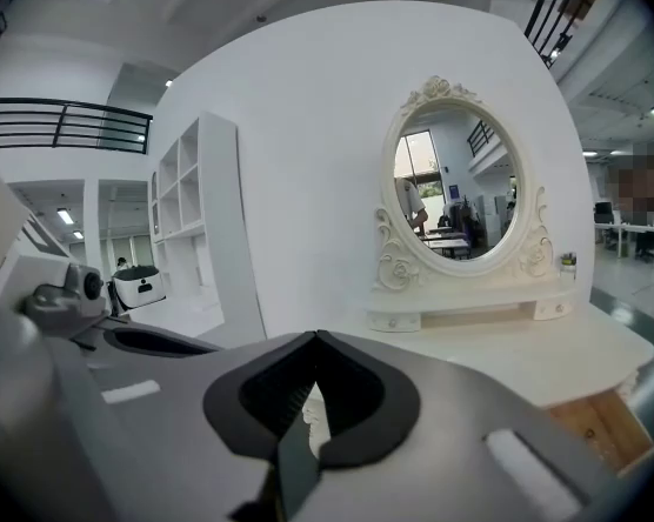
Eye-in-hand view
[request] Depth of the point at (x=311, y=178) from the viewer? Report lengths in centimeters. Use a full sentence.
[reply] The distance between the lens and the point at (x=311, y=178) is 72.5 centimeters.
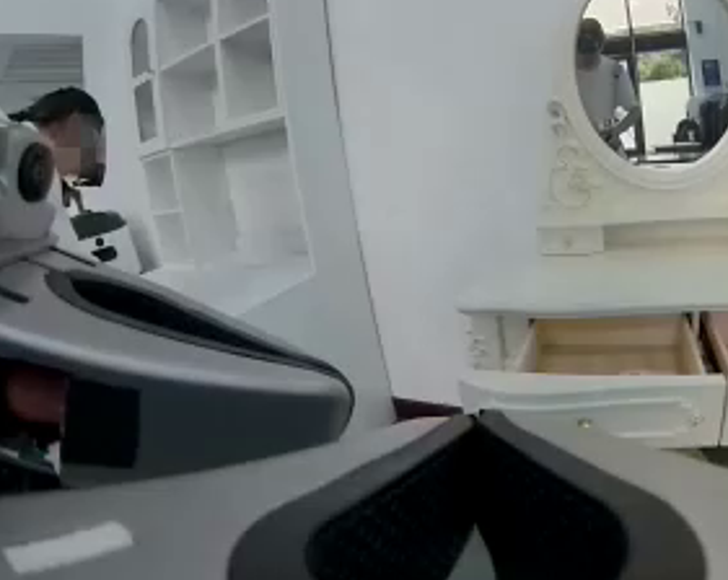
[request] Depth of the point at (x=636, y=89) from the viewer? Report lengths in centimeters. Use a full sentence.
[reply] The distance between the lens and the point at (x=636, y=89) is 76.0 centimeters.
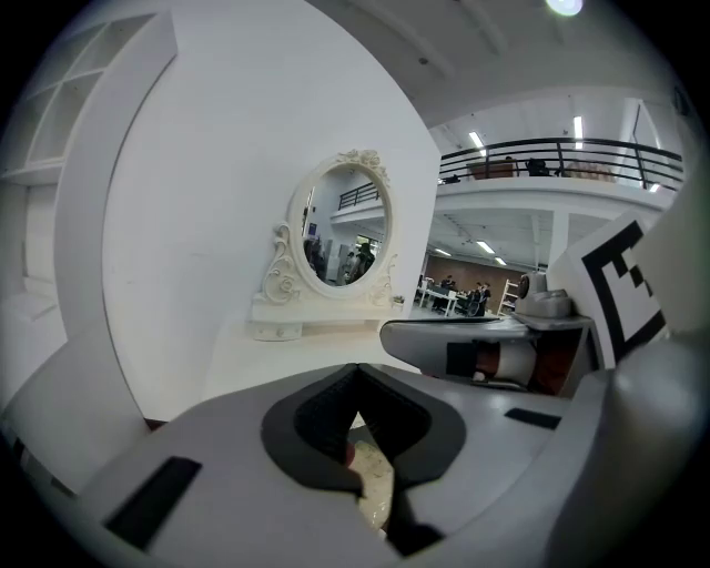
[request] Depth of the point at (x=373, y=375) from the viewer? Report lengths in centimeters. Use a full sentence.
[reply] The distance between the lens and the point at (x=373, y=375) is 8.6 centimeters.
